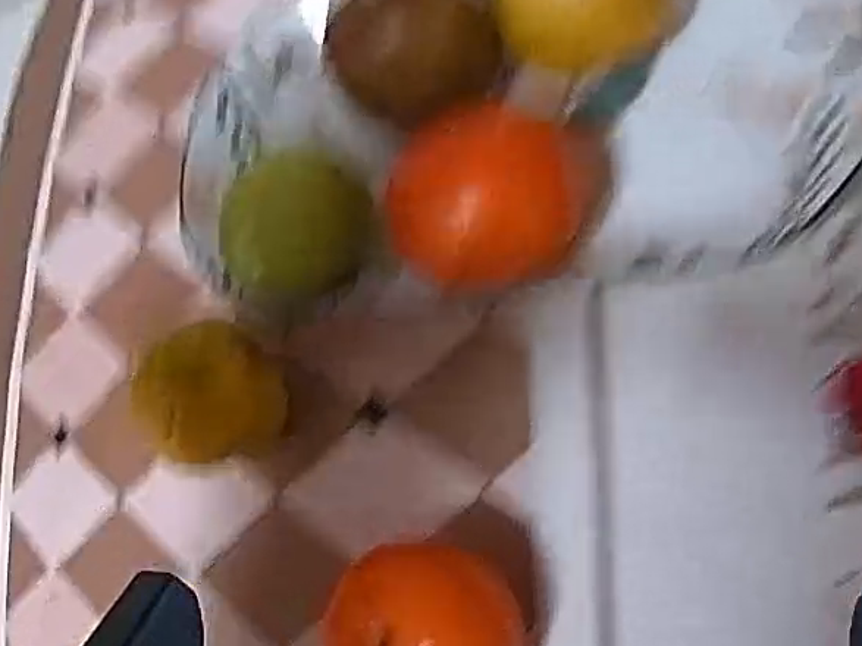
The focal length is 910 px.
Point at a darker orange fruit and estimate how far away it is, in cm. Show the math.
Position in the image: (483, 204)
Edge pixels: (395, 165), (579, 235)
Span in the image = √((579 − 395)² + (235 − 165)²) = 197 px
True span ≈ 6.2 cm
Distance from the camera = focal length × true span / span in the image = 910 × 6.2 / 197 = 28.6 cm
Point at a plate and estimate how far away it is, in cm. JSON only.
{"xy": [761, 110], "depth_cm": 30.2}
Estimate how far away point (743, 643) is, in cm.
26.6
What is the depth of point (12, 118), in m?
0.456
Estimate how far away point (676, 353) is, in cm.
29.8
